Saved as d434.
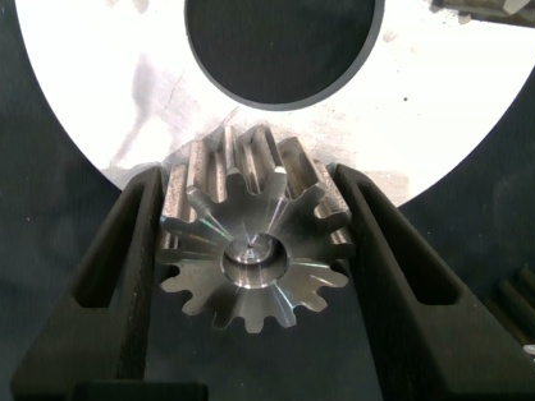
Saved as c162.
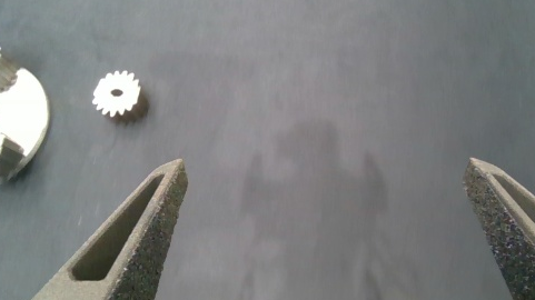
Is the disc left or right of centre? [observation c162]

Left

